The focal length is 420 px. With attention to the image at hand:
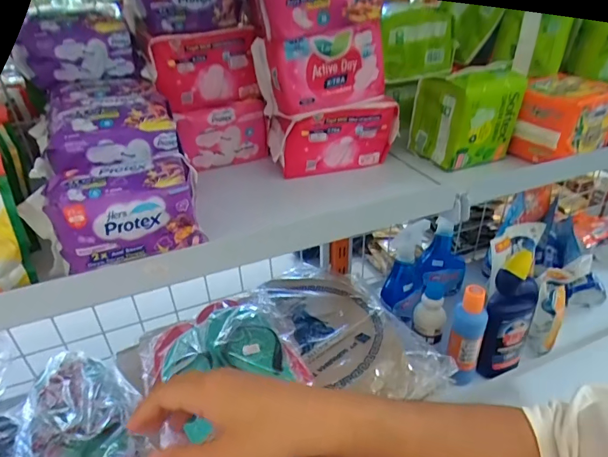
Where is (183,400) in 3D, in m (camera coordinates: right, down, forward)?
(-0.084, 0.119, 0.295)

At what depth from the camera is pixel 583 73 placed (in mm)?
572

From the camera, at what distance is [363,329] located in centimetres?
62.8

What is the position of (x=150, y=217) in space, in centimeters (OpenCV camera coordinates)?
(-11.9, -0.8, 33.0)

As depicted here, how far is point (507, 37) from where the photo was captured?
0.583 metres

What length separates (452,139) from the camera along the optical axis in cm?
48.8

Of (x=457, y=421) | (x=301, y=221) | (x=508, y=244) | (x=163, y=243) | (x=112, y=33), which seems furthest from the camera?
(x=508, y=244)

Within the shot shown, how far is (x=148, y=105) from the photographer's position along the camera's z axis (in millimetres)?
384

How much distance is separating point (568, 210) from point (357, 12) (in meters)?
0.943

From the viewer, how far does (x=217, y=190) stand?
21.67 inches

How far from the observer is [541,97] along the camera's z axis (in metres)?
0.518

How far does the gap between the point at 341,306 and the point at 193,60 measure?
0.415 m

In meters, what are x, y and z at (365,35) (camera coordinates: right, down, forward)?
(0.065, -0.205, 0.451)

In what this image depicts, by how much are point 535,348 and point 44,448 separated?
763 millimetres

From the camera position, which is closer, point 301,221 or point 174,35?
point 174,35

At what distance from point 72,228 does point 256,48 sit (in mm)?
282

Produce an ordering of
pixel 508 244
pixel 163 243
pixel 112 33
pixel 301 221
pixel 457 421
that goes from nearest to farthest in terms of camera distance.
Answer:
pixel 457 421 < pixel 163 243 < pixel 112 33 < pixel 301 221 < pixel 508 244

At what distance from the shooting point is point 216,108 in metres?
0.520

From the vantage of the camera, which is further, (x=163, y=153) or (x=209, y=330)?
(x=209, y=330)

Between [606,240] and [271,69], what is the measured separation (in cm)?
93.4

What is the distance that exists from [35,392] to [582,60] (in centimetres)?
87.9

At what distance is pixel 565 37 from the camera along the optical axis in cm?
55.5

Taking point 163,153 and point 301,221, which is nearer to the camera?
point 163,153
